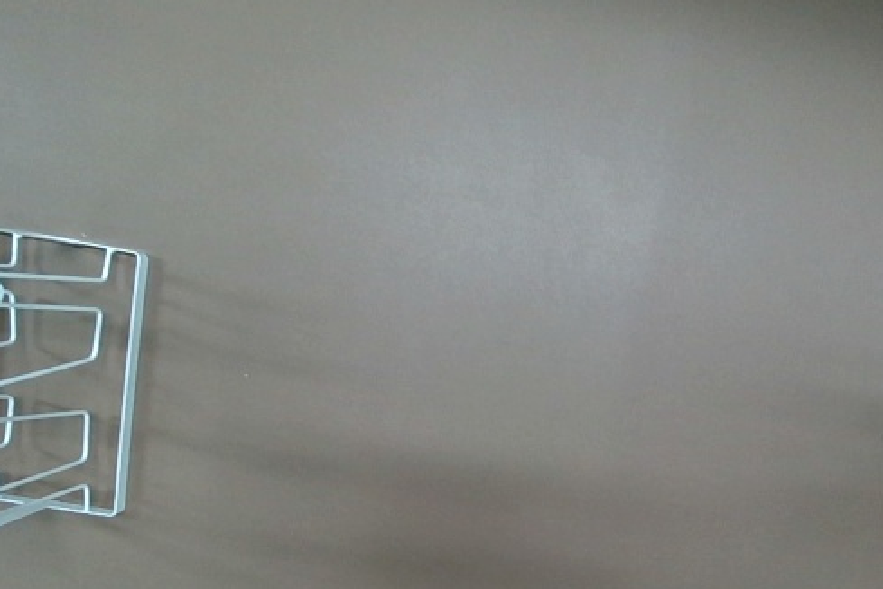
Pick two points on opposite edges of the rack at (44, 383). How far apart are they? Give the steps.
Actual size ≈ 23.2 cm
Edge pixels: (41, 235), (41, 510)
Apparent size = 510 - 235 = 275 px
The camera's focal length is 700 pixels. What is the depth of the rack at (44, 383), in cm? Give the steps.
Depth = focal length × actual size / apparent size = 700 × 23.2 / 275 = 59.1 cm
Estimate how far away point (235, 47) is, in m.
0.558
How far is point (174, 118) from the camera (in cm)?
56.5
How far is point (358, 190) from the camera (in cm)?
57.0
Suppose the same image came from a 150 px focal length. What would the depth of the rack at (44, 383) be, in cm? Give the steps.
Depth = focal length × actual size / apparent size = 150 × 23.2 / 275 = 12.7 cm
